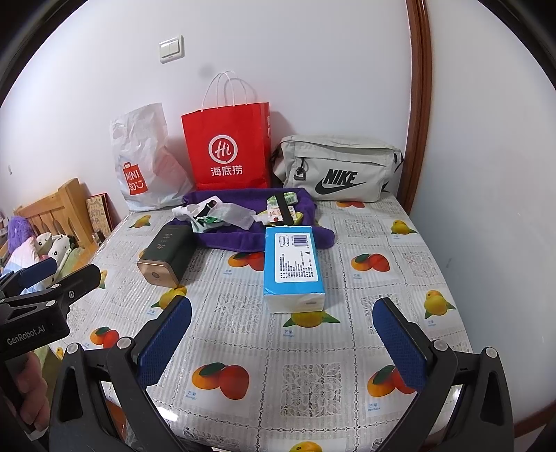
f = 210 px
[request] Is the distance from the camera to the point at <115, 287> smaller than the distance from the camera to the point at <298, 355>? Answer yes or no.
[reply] no
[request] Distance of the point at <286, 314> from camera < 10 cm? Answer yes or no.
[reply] no
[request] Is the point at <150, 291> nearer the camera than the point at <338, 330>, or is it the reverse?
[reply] the point at <338, 330>
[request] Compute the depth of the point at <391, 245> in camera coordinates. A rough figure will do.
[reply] 45 cm
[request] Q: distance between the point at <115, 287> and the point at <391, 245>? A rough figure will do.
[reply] 63 cm
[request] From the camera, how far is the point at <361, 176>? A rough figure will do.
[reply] 55 cm
